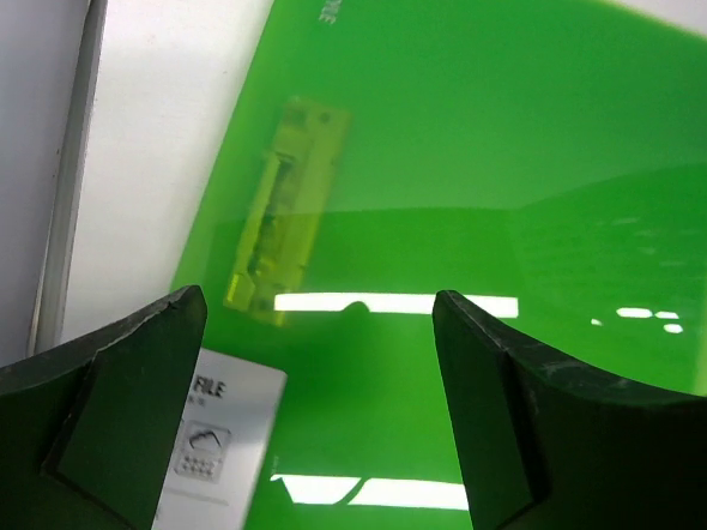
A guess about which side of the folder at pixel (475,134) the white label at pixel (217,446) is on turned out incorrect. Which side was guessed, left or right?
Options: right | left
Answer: right
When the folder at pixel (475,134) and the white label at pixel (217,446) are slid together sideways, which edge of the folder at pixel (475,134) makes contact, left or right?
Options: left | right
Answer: left
